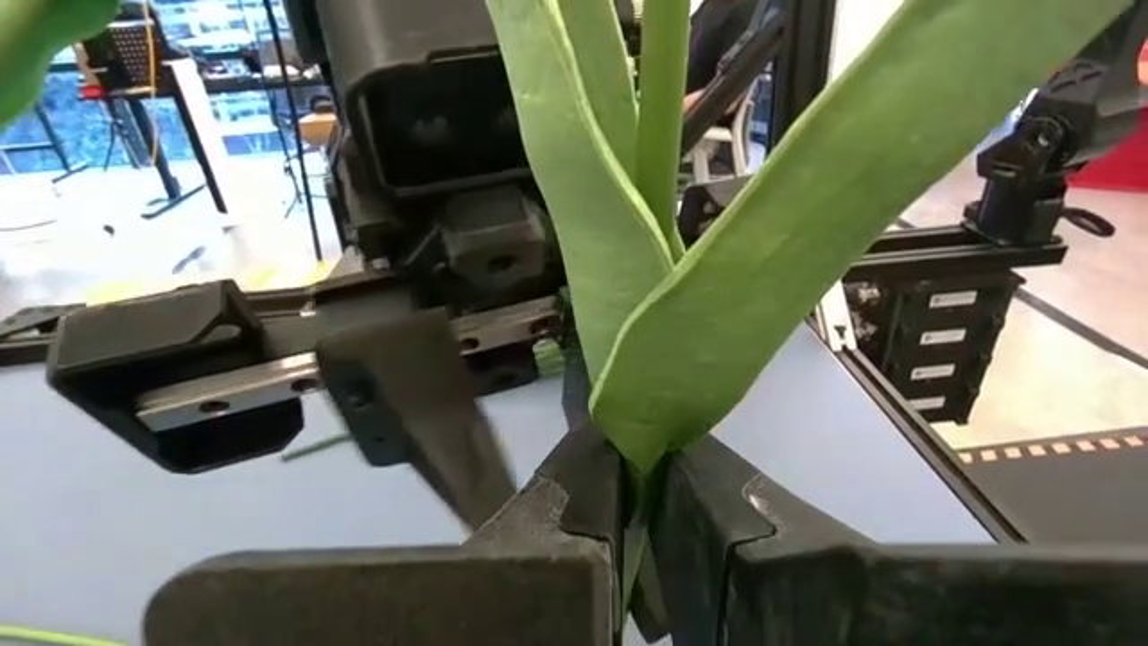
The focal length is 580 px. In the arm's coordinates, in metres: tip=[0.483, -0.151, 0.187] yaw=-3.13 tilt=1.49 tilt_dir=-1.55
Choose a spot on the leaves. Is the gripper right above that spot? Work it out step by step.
Leaves: pixel (628, 440)
Going straight down, the gripper lands at: (633, 430)
Offset right in the image ≈ -0.002 m
Offset up in the image ≈ -0.021 m
Image right, in the arm's axes = (cos(yaw), sin(yaw)) = (cos(-3.13), sin(-3.13)) = (-1.000, -0.012)
Image up, in the arm's axes = (-sin(yaw), cos(yaw)) = (0.012, -1.000)
Move = offset right × image right + offset up × image up = -0.002 × (-1.000, -0.012) + (-0.021) × (0.012, -1.000) = (0.002, 0.021) m
Goal = tip + move = (0.483, -0.151) + (0.002, 0.021) = (0.485, -0.130) m
Length of the move = √(0.002² + 0.021²) = 0.021 m
Lined up (within 0.02 m)? 0.021 ≥ 0.02, so no
